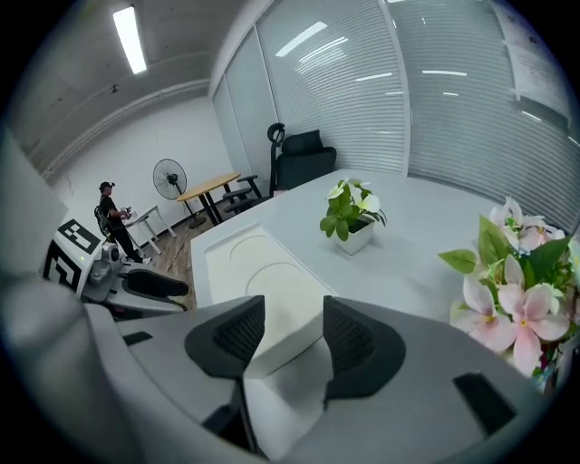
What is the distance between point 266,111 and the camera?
1142 millimetres

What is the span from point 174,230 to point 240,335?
142.89 inches

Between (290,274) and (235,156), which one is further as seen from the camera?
(235,156)

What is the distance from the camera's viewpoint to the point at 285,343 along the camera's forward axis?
0.118 meters

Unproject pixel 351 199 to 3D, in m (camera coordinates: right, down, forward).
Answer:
(0.095, -0.049, 0.209)

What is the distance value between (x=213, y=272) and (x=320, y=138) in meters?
0.980

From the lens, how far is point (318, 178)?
0.751 meters

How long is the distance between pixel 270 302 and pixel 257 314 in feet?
0.206

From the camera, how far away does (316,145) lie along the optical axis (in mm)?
854

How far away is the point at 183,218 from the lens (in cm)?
268.4

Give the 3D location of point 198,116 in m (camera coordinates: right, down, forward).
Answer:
(-1.947, -2.376, 2.032)

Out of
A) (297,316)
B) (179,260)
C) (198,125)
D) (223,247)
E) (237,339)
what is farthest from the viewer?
(198,125)

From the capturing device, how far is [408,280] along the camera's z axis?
0.193 meters

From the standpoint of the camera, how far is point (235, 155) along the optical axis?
2372mm

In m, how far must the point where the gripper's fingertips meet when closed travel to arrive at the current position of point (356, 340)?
0.063

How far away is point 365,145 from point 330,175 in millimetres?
289

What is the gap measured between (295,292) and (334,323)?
7.3 centimetres

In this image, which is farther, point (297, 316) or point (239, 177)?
point (239, 177)

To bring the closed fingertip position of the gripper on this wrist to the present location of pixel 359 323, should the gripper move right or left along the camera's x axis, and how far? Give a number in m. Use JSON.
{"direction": "right", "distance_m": 0.045}

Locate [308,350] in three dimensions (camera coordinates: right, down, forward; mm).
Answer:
(23, 167, 153)

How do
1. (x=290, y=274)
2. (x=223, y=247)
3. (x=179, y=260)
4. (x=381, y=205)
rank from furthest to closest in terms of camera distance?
(x=179, y=260), (x=381, y=205), (x=223, y=247), (x=290, y=274)

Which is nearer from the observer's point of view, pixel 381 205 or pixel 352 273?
pixel 352 273

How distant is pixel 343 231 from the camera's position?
0.216 metres

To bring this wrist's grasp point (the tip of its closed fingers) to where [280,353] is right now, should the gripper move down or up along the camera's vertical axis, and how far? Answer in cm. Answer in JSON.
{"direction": "down", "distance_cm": 8.6}

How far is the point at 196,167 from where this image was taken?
8.017 feet

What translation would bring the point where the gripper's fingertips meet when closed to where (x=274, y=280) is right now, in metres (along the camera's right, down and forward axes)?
(-0.018, 0.016, 0.074)

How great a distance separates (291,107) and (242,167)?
173.5 centimetres
